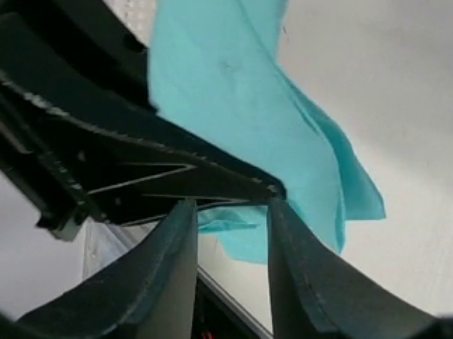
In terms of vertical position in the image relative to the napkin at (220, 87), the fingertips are further down.
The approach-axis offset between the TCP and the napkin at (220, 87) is 0.050 m.
